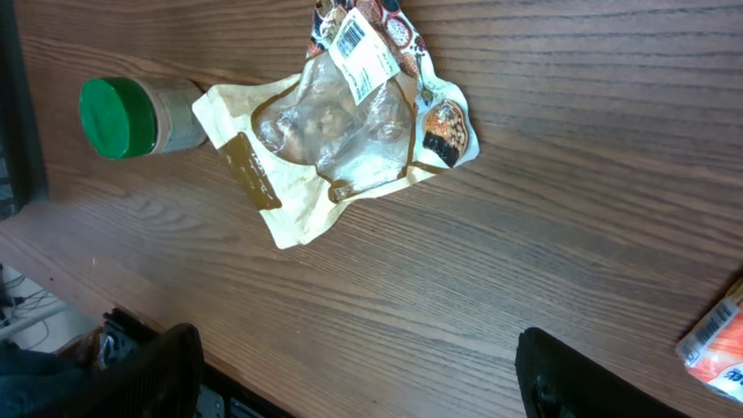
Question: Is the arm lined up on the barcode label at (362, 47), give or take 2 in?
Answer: nope

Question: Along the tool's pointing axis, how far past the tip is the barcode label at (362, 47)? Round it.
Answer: 0.19 m

